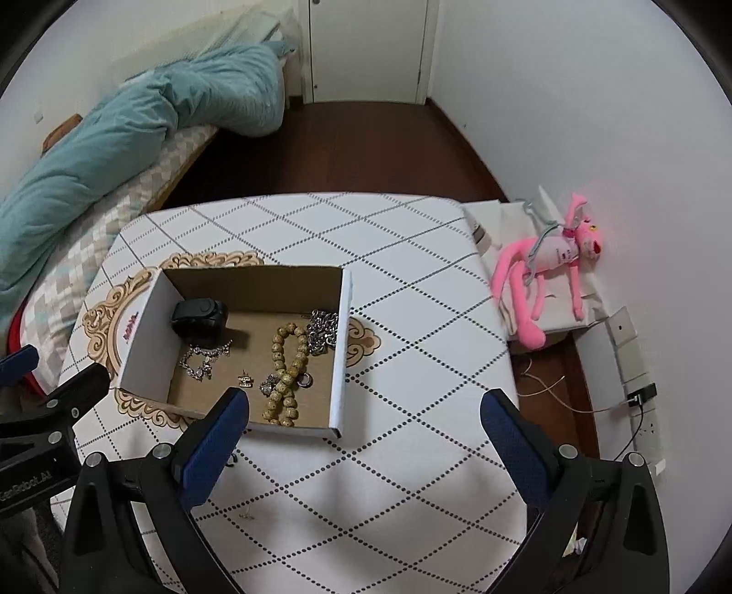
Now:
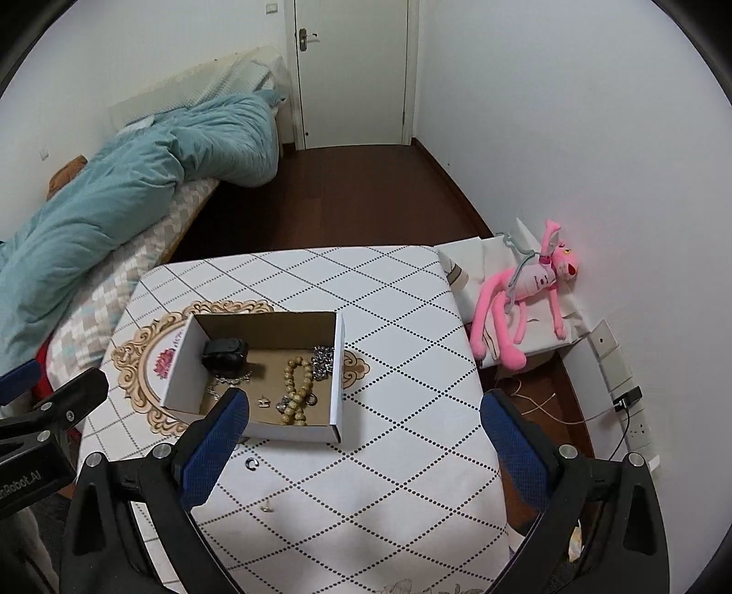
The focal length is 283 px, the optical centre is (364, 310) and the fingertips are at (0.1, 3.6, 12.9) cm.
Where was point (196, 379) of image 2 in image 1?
[165, 349]
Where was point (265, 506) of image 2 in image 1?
[245, 512]
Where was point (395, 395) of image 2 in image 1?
[411, 380]
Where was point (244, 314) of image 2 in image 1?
[228, 268]
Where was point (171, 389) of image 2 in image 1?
[132, 358]
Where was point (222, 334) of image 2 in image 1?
[199, 293]
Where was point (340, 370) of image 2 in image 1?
[344, 346]
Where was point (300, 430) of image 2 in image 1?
[294, 428]
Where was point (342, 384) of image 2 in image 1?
[346, 362]
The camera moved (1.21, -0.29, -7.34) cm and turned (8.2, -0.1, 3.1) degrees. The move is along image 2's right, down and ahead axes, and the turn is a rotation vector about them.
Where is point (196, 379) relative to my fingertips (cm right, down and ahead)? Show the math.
Match in image 1: (165, 349)
Lens distortion: too large to triangulate
Depth by eye ≈ 28.5 cm
Right of the camera ≈ -19.9 cm
Down from the camera ≈ 8.3 cm
From the fingertips = (right, down, depth) - fingertips = (-19.9, 8.3, 28.5) - (0.1, 3.6, 12.9) = (-20.0, 4.7, 15.6) cm
Is that point where the fingertips would close? no
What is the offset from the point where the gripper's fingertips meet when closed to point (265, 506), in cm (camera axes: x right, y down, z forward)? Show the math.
Match in image 1: (245, 512)
Lens distortion: too large to triangulate
Depth by eye ≈ 22.4 cm
Right of the camera ≈ -10.1 cm
Down from the camera ≈ 20.1 cm
From the fingertips = (right, down, depth) - fingertips = (-10.1, 20.1, 22.4) - (0.1, 3.6, 12.9) = (-10.2, 16.5, 9.5) cm
Is that point where the fingertips would close? no
